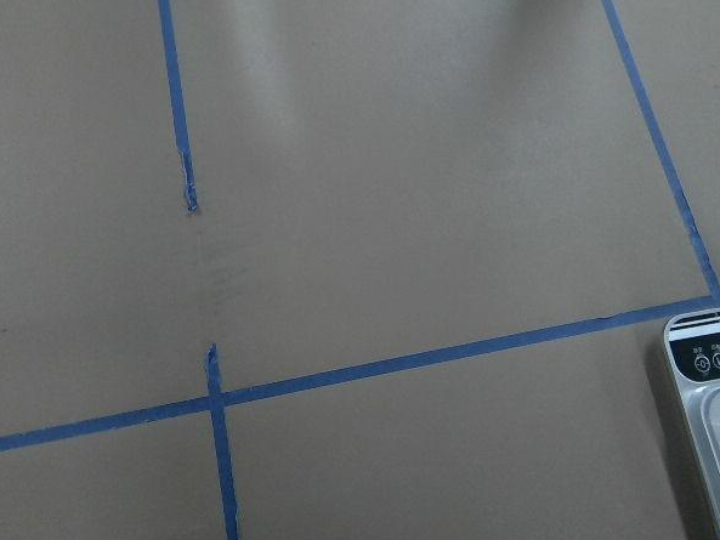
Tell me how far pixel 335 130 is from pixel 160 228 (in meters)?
0.161

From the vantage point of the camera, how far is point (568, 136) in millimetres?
481

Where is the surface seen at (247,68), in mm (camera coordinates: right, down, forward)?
(-96, -172, 482)

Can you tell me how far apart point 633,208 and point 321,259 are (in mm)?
263

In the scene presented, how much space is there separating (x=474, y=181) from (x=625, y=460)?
0.243 meters

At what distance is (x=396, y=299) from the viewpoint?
43.7cm

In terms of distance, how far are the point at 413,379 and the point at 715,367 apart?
22.5cm

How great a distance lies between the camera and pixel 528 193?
0.465 meters

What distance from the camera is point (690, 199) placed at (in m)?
0.471

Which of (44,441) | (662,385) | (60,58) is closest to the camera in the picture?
(44,441)

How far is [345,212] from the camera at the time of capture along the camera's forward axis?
453mm

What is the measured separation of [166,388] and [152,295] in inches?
2.79

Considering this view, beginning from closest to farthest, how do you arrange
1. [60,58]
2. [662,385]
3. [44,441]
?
[44,441] → [662,385] → [60,58]

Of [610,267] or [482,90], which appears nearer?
[610,267]

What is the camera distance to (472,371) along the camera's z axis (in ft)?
1.394

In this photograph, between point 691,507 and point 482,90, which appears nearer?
point 691,507

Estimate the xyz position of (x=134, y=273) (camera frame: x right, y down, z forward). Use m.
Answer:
(-0.171, 0.003, 0.432)

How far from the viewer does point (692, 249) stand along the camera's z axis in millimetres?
459

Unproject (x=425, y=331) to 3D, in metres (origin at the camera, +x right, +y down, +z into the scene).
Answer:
(0.050, 0.047, 0.431)

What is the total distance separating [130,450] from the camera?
40.0cm

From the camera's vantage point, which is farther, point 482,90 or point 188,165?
point 482,90

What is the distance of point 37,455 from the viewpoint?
1.299ft
